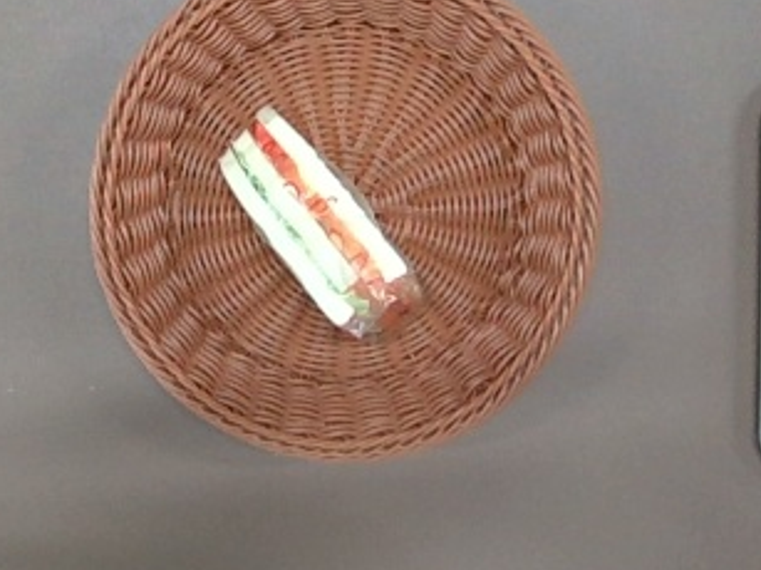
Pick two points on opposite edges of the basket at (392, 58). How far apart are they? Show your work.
Actual size ≈ 29.0 cm
Edges: (92, 200), (598, 200)
Size in the image = 598 - 92 = 506 px
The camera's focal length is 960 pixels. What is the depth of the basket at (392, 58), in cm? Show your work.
Distance = focal length · actual size / size in the image = 960 · 29.0 / 506 = 55.0 cm
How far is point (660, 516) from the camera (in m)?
0.654
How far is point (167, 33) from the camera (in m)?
0.529
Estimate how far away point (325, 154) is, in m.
0.577
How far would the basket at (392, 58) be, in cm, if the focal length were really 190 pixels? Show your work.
Distance = focal length · actual size / size in the image = 190 · 29.0 / 506 = 10.9 cm
